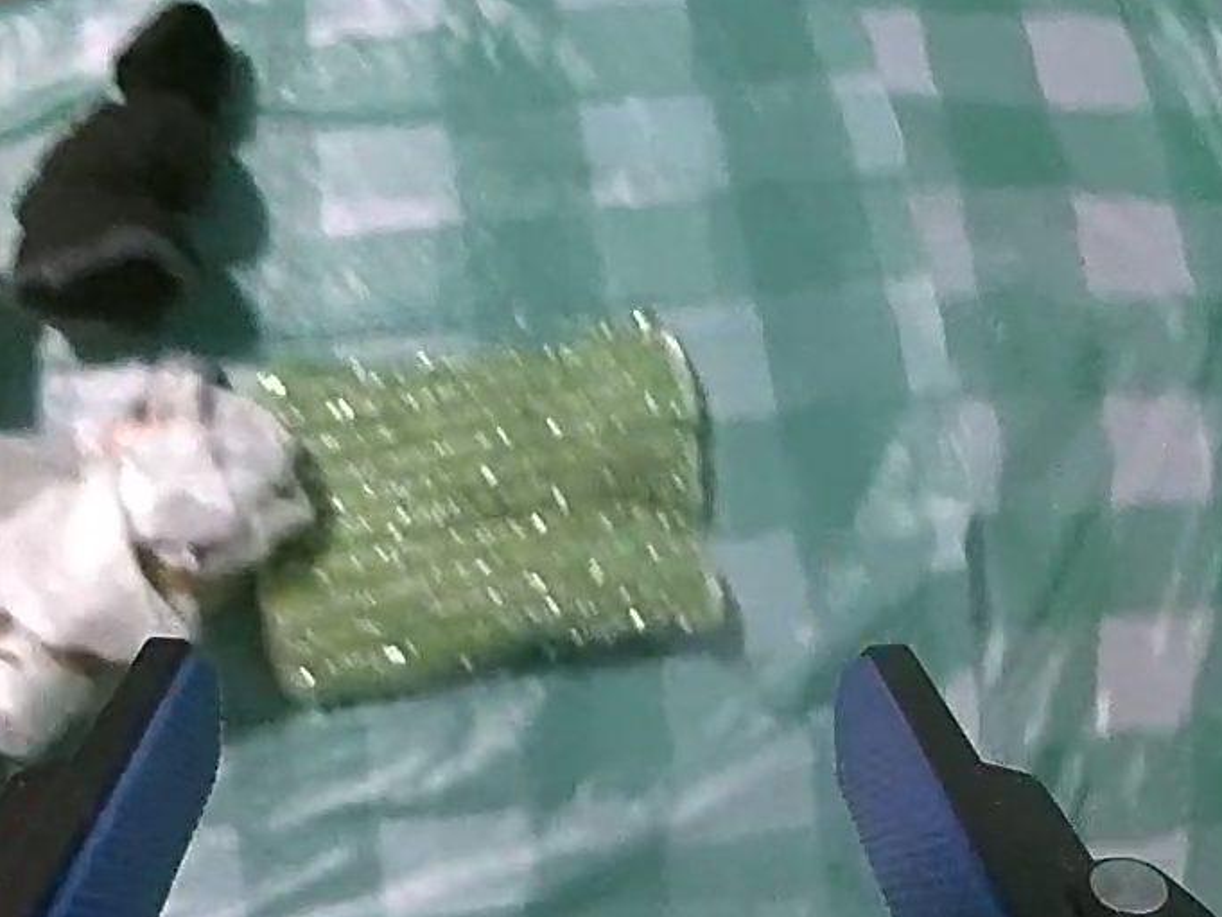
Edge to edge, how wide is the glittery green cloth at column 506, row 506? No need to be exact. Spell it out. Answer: nine centimetres
